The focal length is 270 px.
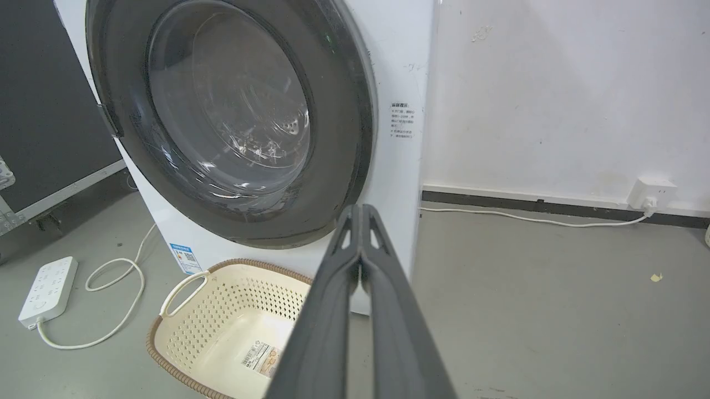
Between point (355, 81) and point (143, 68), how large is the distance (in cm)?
37.8

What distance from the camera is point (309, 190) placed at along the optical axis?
0.425m

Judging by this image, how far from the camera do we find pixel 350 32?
0.961 ft

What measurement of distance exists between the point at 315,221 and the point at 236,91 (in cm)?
25.4

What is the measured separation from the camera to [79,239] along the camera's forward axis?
3.153ft

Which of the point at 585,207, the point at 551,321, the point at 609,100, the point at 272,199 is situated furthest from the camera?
the point at 585,207

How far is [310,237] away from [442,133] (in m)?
0.622

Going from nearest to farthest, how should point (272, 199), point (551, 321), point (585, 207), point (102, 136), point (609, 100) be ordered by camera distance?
1. point (272, 199)
2. point (551, 321)
3. point (609, 100)
4. point (585, 207)
5. point (102, 136)

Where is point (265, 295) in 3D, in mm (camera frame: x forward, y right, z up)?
(631, -205, -228)

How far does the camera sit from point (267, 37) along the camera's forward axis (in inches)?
14.63

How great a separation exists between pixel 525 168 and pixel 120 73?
1036 mm

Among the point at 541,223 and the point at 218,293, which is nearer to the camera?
the point at 218,293

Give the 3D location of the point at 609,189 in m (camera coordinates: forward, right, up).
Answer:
(0.831, 0.815, 0.027)

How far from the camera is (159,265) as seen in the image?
2.703ft

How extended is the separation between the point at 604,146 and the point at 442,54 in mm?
548

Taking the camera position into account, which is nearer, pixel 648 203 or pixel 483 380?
pixel 483 380

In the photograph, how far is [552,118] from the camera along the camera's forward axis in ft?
2.521

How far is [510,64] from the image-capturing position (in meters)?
0.731

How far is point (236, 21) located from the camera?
1.233ft

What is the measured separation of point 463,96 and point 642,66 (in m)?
0.446

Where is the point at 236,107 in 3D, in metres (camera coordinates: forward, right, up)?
(0.468, -0.203, 0.157)

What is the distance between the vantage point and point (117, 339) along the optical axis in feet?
2.033

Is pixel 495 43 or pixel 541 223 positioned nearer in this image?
pixel 495 43
